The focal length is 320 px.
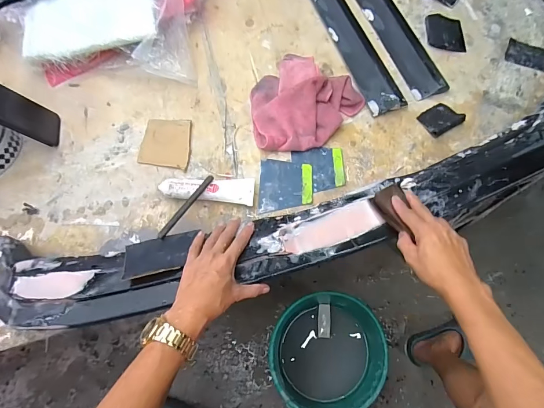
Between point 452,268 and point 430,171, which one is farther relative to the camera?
point 430,171

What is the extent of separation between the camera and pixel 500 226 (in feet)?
3.510

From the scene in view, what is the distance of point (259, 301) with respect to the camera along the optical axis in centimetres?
108.3

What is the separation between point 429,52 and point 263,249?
22.85 inches

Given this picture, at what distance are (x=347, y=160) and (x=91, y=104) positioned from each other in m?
0.556

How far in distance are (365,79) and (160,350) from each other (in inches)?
24.13

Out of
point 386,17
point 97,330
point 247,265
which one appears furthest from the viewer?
point 97,330

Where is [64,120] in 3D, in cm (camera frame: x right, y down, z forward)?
(-42.1, -17.1, 71.9)

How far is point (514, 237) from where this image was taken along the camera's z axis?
1061 millimetres

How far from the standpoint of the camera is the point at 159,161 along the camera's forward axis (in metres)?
0.656

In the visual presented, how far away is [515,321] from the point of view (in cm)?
97.2

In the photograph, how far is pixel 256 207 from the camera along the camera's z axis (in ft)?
1.964

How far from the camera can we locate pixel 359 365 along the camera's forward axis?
85.2 cm

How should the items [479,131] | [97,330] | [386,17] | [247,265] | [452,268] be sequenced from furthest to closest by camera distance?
1. [97,330]
2. [386,17]
3. [479,131]
4. [247,265]
5. [452,268]

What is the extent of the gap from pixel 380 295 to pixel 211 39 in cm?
89.9

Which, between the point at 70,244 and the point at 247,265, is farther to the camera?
the point at 70,244

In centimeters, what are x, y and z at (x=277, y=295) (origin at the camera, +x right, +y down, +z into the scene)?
(2.4, 30.7, 109.7)

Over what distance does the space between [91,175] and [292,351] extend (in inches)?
25.10

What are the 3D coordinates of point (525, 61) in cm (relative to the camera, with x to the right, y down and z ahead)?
(55.8, -31.5, 65.8)

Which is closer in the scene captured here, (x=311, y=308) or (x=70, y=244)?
(x=70, y=244)

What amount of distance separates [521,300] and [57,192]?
4.321ft

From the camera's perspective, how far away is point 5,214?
640 millimetres

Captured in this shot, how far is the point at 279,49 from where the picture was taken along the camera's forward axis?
29.70 inches
